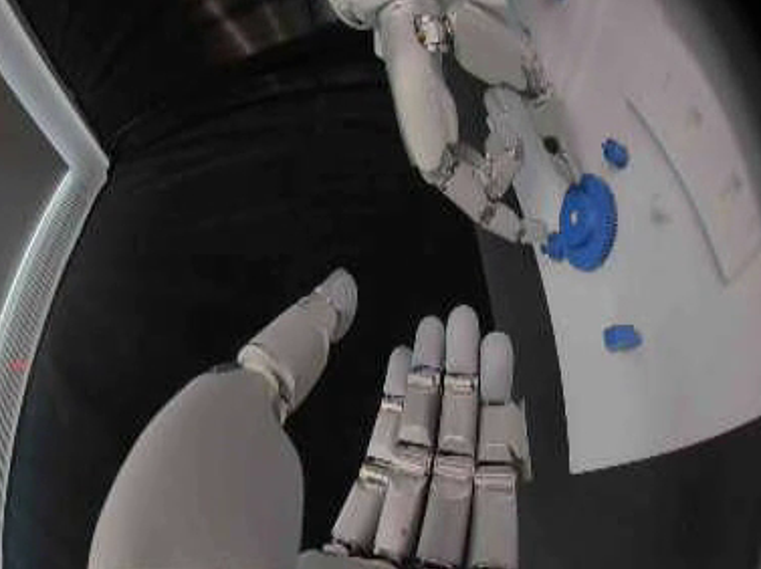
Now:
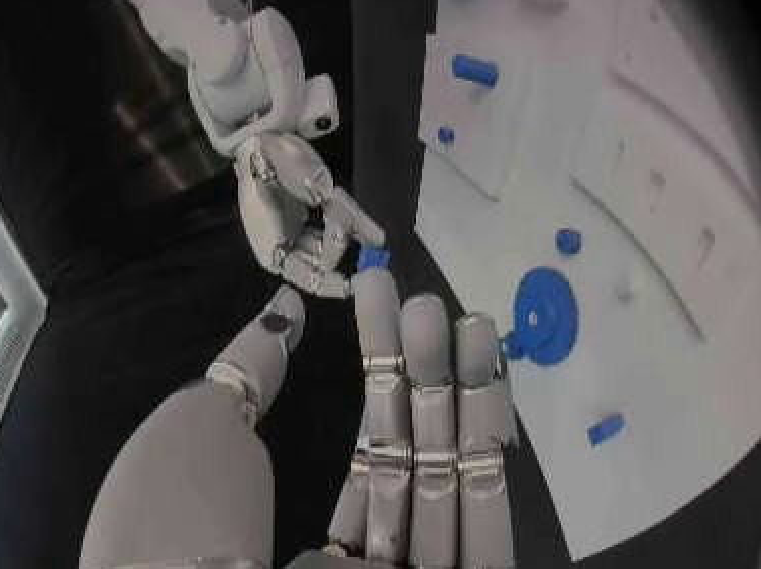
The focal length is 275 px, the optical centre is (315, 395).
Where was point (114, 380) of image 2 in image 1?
[174, 233]
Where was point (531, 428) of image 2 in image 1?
[557, 326]
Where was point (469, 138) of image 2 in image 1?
[541, 37]
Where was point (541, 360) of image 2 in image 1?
[577, 263]
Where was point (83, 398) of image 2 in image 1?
[144, 250]
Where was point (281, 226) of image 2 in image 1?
moved
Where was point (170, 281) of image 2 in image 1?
[236, 143]
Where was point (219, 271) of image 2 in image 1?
[286, 136]
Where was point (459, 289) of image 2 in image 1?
[517, 184]
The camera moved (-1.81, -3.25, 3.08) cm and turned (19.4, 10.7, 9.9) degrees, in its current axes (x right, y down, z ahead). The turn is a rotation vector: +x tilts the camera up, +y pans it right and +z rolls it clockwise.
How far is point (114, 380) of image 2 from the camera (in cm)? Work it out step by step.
Match in image 1: (174, 233)
Lens distortion: too large to triangulate
Estimated depth: about 84.1 cm
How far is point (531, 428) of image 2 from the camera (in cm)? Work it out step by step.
Match in image 1: (557, 326)
Lens distortion: too large to triangulate
Estimated depth: about 19.6 cm
